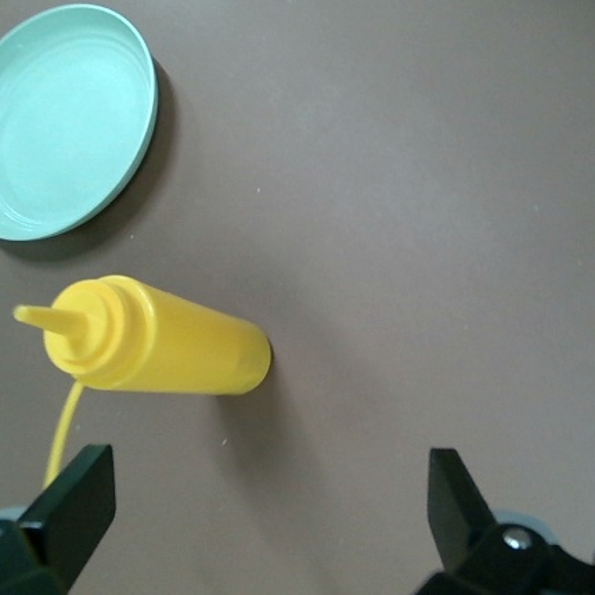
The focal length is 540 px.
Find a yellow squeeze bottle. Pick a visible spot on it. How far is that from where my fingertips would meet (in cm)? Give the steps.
Where the fingertips would meet: at (276, 460), depth ≈ 16.4 cm
Yellow squeeze bottle: at (119, 332), depth ≈ 20.3 cm
Ahead = object depth - fingertip depth = 20.3 - 16.4 = 3.9 cm
Right of the fingertips ≈ -6.2 cm
Down from the fingertips ≈ -3.4 cm
Total distance = sqrt(ahead^2 + right^2 + down^2) = sqrt(3.9^2 + (-6.2)^2 + (-3.4)^2) = 8.1 cm
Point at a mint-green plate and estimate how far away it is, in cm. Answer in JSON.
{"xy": [51, 125], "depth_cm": 43.5}
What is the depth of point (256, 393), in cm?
33.4
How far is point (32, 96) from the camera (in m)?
0.448
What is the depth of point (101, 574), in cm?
33.8
